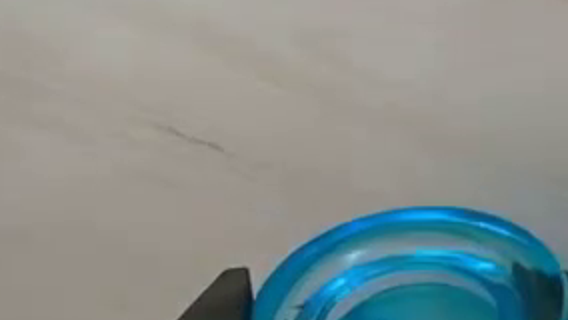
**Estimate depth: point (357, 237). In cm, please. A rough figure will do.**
10 cm

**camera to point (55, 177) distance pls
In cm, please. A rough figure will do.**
25 cm

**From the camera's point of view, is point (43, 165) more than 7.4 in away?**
Yes

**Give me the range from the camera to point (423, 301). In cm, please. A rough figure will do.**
10 cm

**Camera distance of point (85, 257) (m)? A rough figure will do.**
0.24 m

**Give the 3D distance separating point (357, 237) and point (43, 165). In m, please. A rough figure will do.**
0.18 m

